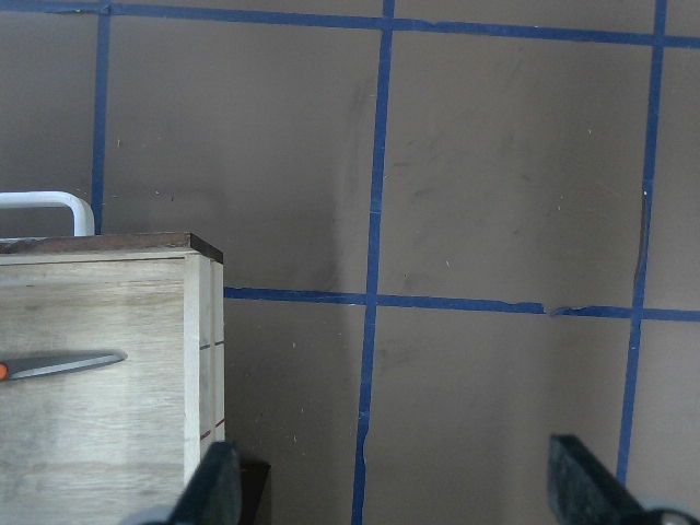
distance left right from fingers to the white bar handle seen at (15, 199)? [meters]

Around 0.224 meters to the left.

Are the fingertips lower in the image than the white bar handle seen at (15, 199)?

Yes.

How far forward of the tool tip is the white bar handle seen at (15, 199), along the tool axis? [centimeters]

That'd be 16.4 centimeters.

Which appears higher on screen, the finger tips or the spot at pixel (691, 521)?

The finger tips are higher in the image.

